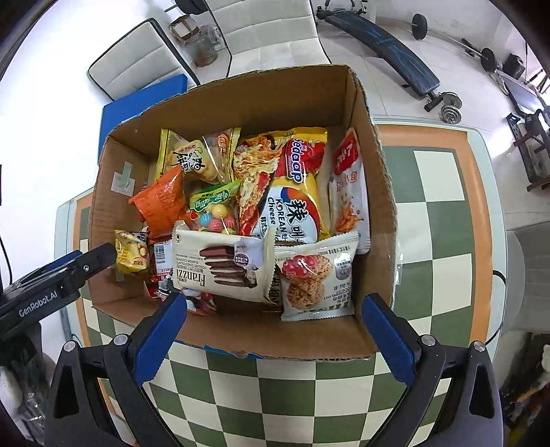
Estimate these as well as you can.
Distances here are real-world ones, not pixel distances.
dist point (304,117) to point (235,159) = 9.6 cm
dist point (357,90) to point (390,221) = 11.8 cm
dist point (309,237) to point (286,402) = 23.6 cm
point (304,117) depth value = 22.2 cm
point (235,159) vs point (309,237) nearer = Point (309,237)
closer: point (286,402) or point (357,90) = Point (357,90)
